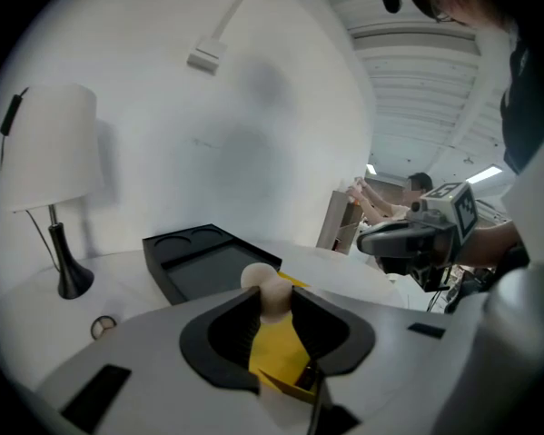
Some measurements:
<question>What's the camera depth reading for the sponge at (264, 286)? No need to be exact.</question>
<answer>0.11 m</answer>
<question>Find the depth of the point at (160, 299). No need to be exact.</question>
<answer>0.20 m</answer>
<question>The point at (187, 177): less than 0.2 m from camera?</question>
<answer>No</answer>
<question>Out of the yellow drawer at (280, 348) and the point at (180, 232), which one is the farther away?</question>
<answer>The point at (180, 232)</answer>
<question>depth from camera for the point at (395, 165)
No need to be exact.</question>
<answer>3.09 m</answer>
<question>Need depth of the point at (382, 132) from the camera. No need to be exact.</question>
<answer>2.09 m</answer>
